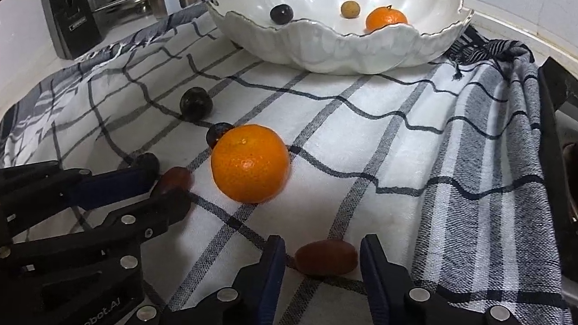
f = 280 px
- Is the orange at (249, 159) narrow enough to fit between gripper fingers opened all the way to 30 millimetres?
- no
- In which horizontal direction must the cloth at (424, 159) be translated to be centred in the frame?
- left
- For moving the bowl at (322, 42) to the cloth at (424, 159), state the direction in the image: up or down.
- down
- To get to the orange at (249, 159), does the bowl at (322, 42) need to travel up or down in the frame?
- down
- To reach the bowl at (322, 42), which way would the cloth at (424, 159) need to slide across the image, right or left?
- left
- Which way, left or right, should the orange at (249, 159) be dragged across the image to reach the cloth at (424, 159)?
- right
